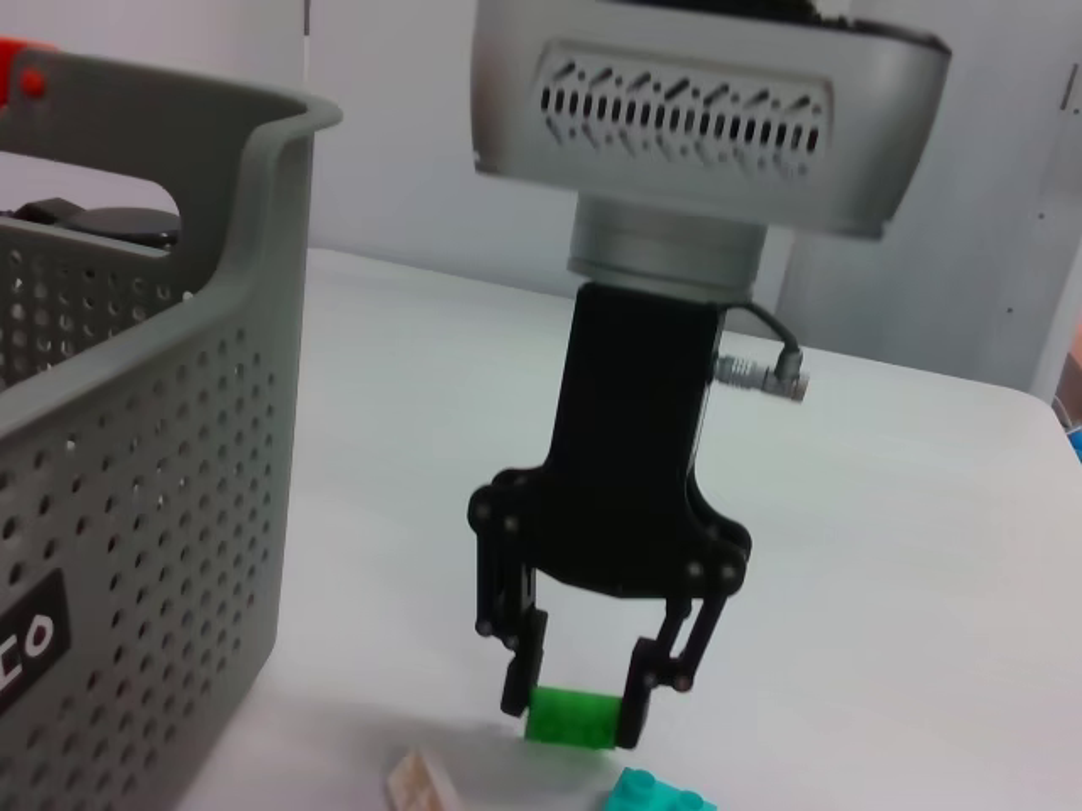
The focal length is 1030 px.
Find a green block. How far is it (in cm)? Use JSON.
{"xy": [570, 717], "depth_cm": 34.2}
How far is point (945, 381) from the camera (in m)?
0.745
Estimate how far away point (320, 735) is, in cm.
34.0
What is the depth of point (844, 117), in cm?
21.4
